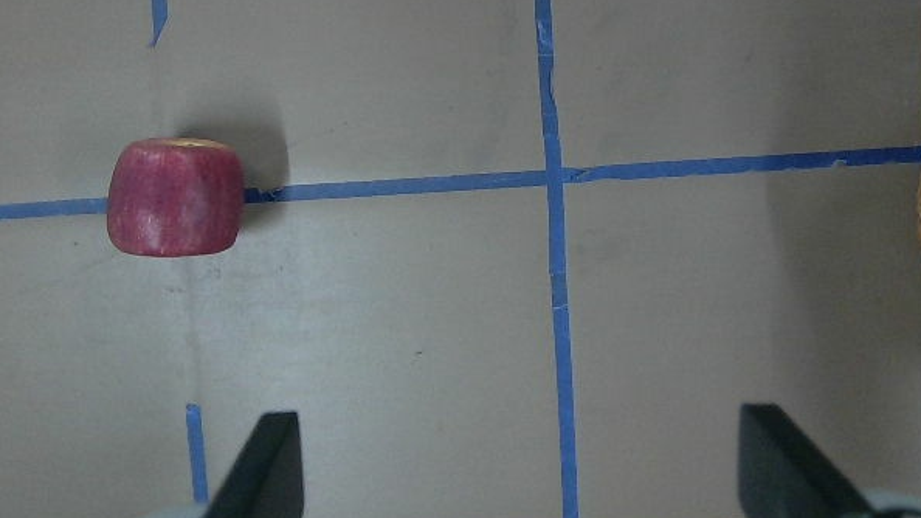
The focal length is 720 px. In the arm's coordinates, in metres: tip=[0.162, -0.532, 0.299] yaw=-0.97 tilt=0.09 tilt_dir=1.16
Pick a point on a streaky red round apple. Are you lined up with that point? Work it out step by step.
Streaky red round apple: pixel (177, 191)
Spot straight below the gripper: (507, 249)
Offset right in the picture: about -0.186 m
Offset up in the picture: about 0.044 m
Picture right, in the arm's axes = (cos(yaw), sin(yaw)) = (cos(-0.97), sin(-0.97)) = (0.565, -0.825)
Picture up, in the arm's axes = (-sin(yaw), cos(yaw)) = (0.825, 0.565)
Move = offset right * picture right + offset up * picture up = -0.186 * (0.565, -0.825) + 0.044 * (0.825, 0.565) = (-0.069, 0.178) m
Goal = tip + move = (0.162, -0.532) + (-0.069, 0.178) = (0.093, -0.354) m
Length of the move = sqrt((-0.069)^2 + 0.178^2) = 0.191 m
Lined up (within 0.02 m)? 0.191 >= 0.02, so no
